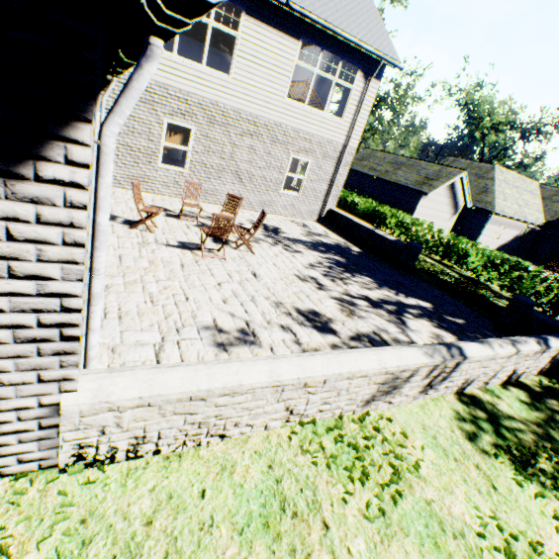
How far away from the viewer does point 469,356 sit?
16.1 feet

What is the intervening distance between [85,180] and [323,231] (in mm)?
12416

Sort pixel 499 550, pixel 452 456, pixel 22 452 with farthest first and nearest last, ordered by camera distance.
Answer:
pixel 452 456
pixel 499 550
pixel 22 452

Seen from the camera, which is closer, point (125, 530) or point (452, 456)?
point (125, 530)

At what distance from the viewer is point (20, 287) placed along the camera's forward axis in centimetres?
180

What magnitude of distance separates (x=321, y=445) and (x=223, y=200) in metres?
10.6

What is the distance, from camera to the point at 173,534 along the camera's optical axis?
2.43 m

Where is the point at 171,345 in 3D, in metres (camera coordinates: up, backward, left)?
(-0.91, -4.29, 1.49)

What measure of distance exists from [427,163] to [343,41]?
18.5 metres

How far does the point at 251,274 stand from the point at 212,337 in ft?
9.06

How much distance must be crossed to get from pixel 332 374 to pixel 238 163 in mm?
10396

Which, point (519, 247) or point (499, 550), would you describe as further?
point (519, 247)

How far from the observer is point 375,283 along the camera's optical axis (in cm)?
929

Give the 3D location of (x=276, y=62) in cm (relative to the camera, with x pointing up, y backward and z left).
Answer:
(759, -1099, 12)

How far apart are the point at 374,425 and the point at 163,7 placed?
4.45 m

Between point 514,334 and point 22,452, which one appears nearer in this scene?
point 22,452

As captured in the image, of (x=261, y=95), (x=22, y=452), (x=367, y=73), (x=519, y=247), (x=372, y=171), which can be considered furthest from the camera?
(x=519, y=247)

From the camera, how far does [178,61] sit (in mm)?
9695

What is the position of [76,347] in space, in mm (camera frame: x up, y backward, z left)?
(-473, -2138, 1409)

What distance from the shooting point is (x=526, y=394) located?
20.1 feet

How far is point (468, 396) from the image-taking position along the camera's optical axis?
5.48 metres

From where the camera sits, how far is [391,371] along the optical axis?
13.6 ft

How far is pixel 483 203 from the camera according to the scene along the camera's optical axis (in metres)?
30.8
